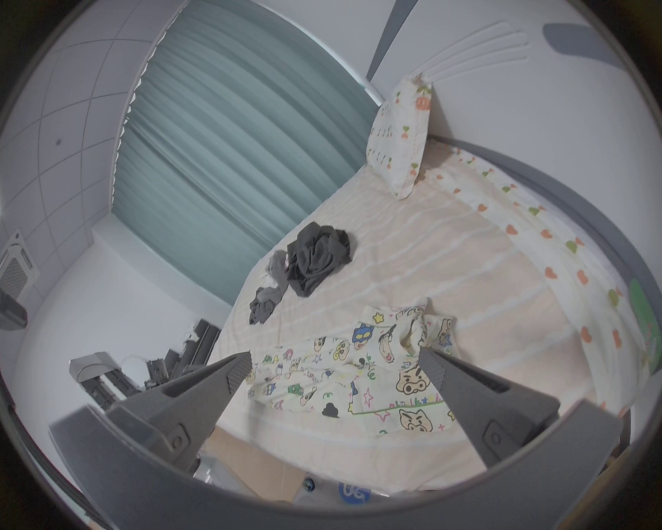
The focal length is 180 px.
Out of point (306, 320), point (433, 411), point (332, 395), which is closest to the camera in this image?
point (433, 411)

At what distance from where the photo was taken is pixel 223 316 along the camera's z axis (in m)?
2.600

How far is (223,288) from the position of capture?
2.476m

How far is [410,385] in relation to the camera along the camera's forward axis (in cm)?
19.8

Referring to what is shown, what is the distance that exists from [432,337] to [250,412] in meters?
0.586

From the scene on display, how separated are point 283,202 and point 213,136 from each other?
3.072 ft

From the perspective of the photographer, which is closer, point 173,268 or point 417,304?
point 417,304

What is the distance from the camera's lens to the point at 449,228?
346 mm

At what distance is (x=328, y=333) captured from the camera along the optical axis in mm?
436

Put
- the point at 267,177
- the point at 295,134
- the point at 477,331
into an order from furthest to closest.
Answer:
1. the point at 267,177
2. the point at 295,134
3. the point at 477,331

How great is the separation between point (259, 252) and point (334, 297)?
5.758ft

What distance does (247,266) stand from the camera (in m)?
2.169

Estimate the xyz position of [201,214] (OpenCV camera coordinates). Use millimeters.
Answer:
(-1475, -582, 1715)

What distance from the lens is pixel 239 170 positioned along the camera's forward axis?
143.5 centimetres

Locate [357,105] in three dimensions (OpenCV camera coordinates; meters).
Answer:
(0.214, -1.267, 1.115)

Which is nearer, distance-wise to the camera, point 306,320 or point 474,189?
point 474,189

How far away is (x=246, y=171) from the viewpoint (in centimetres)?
144.3

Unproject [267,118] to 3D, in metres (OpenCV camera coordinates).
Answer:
(-0.521, -1.200, 1.154)

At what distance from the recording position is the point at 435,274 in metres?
0.319

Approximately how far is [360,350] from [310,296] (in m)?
0.346

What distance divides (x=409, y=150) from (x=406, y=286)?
1.482 ft

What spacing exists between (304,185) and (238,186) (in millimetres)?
661

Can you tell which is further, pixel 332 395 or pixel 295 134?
pixel 295 134
